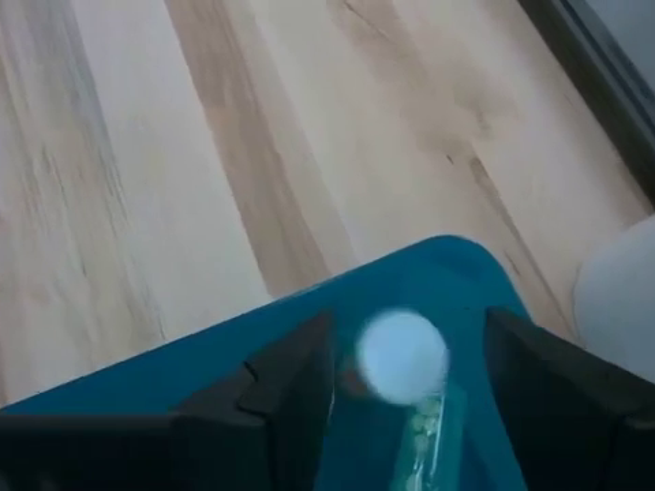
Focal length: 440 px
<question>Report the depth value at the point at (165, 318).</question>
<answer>Depth: 18.6cm.</answer>
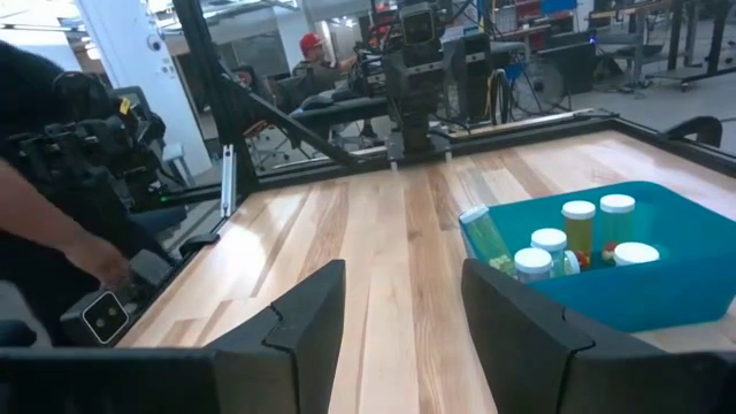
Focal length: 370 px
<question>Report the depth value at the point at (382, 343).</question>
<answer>Depth: 32.5cm.</answer>
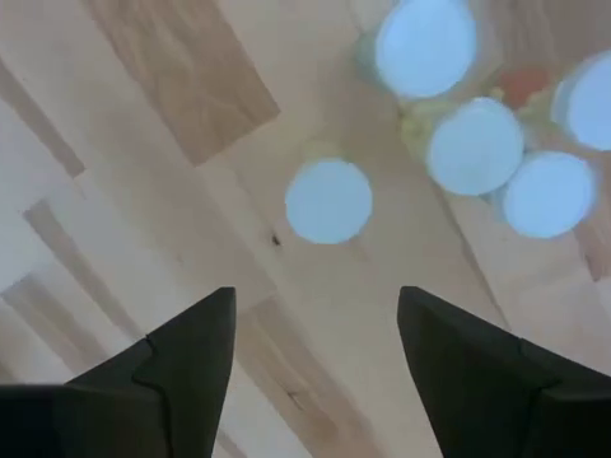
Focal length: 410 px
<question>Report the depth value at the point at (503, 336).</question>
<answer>Depth: 7.9cm.</answer>
